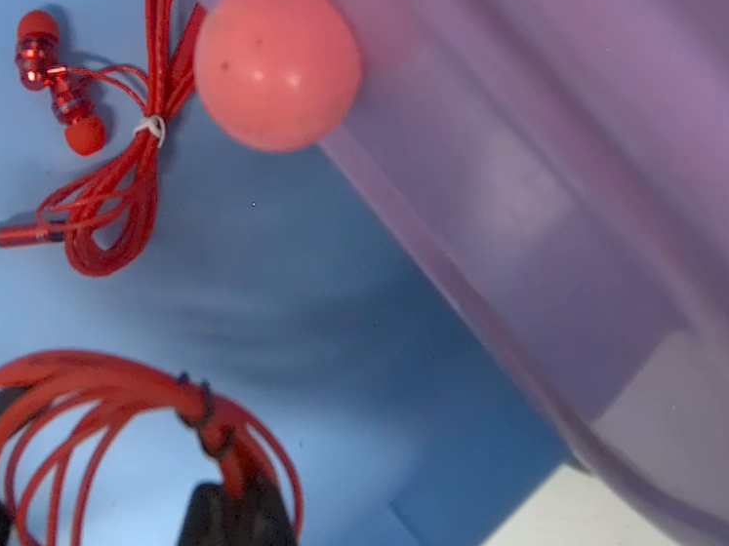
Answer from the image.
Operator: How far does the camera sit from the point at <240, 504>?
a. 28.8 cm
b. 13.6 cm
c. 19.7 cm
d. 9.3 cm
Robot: d
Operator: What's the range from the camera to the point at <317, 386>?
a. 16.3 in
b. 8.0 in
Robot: b
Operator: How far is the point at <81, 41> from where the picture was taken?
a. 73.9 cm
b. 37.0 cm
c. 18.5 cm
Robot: c
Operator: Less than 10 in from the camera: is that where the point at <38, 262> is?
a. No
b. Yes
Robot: b
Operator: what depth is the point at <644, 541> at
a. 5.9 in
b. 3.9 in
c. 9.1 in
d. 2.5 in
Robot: c
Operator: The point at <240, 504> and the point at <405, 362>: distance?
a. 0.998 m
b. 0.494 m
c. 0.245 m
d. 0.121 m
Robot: d
